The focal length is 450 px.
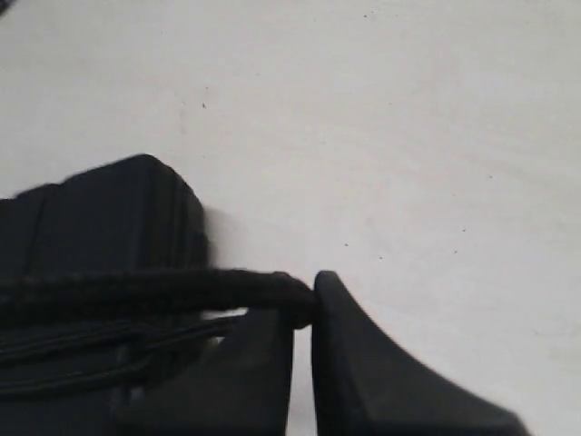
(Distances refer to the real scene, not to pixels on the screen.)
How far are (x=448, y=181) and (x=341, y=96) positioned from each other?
0.340 ft

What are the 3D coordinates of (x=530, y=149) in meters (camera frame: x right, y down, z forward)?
(0.128, -0.027, 0.240)

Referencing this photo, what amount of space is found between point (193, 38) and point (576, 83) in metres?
0.317

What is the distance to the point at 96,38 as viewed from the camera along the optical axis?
496 millimetres

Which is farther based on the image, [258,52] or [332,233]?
[258,52]

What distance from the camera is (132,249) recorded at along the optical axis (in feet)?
0.691

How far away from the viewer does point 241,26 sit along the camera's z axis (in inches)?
15.95

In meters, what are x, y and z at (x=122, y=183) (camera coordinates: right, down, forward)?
(-0.088, -0.008, 0.237)

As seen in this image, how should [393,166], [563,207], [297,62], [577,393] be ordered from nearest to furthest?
1. [577,393]
2. [563,207]
3. [393,166]
4. [297,62]

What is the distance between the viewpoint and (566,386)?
180 mm

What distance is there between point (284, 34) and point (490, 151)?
204mm

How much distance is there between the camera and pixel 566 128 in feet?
0.785

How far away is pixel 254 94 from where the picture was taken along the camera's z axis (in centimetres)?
35.0

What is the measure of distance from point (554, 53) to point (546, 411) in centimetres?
20.0

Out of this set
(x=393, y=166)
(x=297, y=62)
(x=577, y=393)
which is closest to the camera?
(x=577, y=393)

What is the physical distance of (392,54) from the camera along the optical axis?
1.038 ft

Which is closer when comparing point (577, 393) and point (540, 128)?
point (577, 393)

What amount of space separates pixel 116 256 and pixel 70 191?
0.064 meters

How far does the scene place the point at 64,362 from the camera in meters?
0.205

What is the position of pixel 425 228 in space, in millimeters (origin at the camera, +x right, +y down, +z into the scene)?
(72, 15, 238)

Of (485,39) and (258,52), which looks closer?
(485,39)

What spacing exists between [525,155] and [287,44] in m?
0.207

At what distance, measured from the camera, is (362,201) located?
0.858ft
